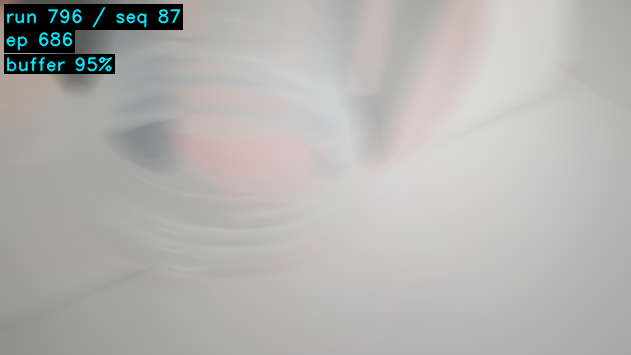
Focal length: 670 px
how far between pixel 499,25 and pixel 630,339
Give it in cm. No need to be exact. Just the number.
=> 19
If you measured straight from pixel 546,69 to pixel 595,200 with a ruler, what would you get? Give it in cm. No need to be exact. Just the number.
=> 11
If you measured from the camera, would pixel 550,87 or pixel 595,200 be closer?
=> pixel 595,200
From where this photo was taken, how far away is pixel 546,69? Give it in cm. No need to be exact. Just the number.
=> 43
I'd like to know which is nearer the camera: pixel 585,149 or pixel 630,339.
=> pixel 630,339
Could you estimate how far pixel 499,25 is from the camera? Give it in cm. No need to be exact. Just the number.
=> 40
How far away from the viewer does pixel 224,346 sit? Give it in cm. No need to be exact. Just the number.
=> 35
